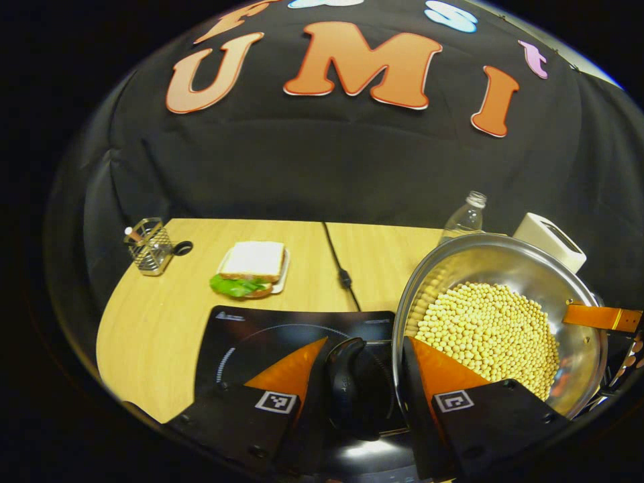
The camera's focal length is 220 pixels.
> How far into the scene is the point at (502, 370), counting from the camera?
11 cm
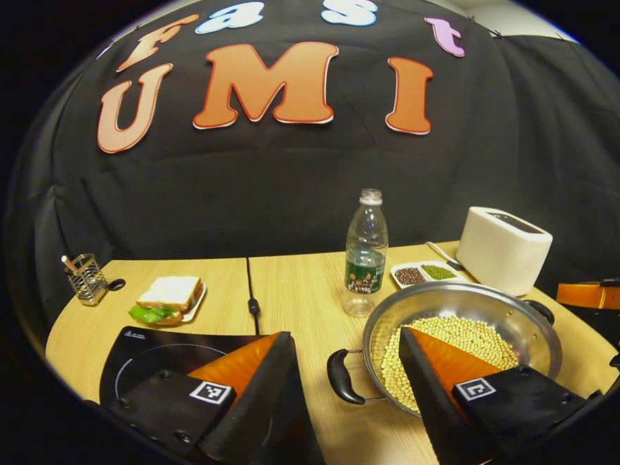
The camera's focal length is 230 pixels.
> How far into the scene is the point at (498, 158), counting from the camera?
59 cm
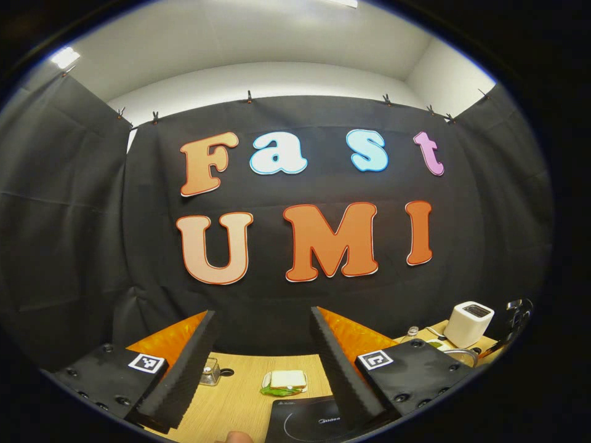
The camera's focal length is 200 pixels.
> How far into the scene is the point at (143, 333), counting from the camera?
53 cm
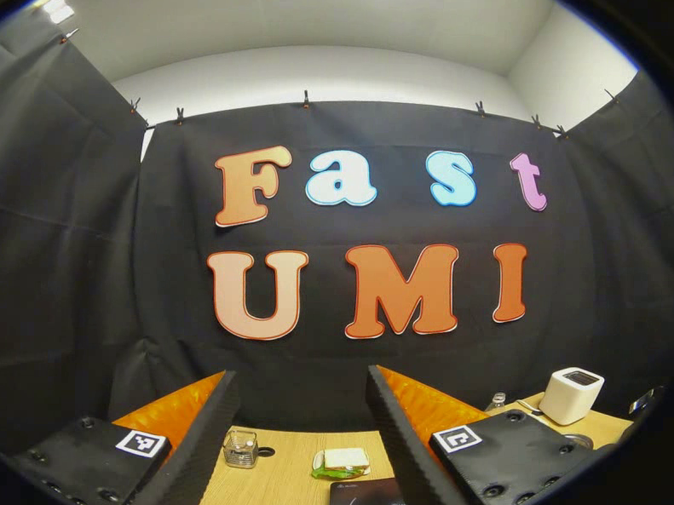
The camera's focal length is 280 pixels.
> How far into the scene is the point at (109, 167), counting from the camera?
64 cm
